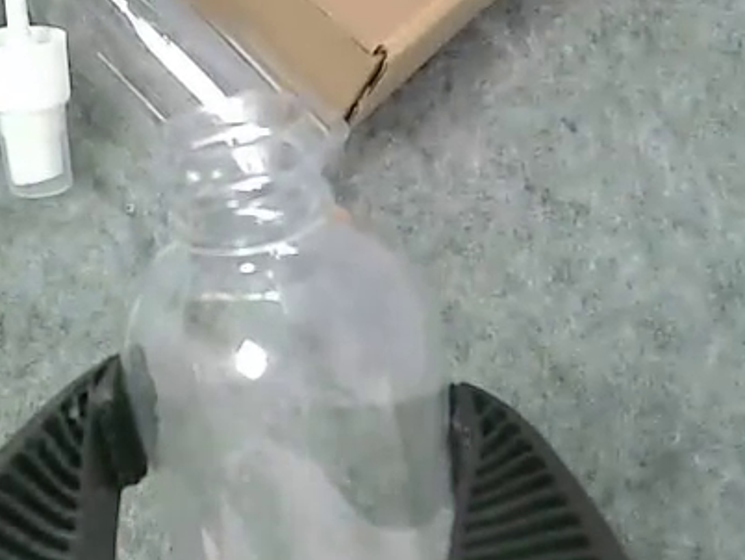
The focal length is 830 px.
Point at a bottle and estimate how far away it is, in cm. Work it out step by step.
Location: (288, 384)
Edge pixels: (134, 408), (445, 393)
Size in pixels = sqrt((445 - 134)^2 + (408 - 393)^2) = 311 px
Real size: about 4.8 cm
Distance = focal length * real size / size in pixels = 830 * 4.8 / 311 = 12.8 cm
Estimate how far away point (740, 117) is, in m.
0.285
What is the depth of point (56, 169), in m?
0.222
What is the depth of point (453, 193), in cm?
25.9
